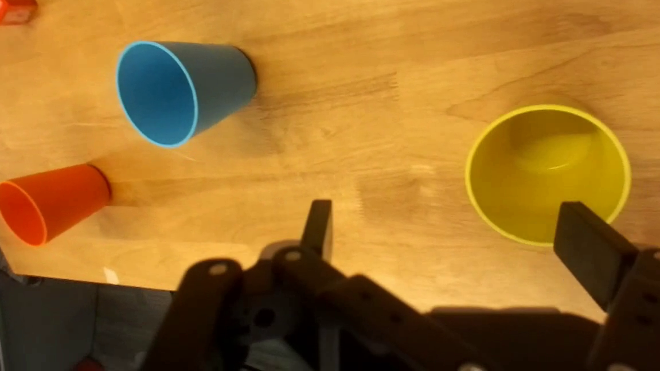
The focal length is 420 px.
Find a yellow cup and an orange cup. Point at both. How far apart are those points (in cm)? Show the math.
Yellow cup: pixel (547, 160), depth ≈ 29.1 cm
Orange cup: pixel (47, 199), depth ≈ 43.1 cm
Difference across the image ≈ 45.2 cm
Depth difference = 43.1 - 29.1 = 14.0 cm
Straight-line distance = sqrt(difference across the image^2 + depth difference^2) = sqrt(45.2^2 + 14.0^2) = 47.3 cm
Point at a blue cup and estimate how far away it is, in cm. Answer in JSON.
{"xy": [200, 92], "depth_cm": 29.0}
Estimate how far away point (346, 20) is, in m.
0.31
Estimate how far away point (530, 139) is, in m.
0.29
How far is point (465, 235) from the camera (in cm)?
33.7
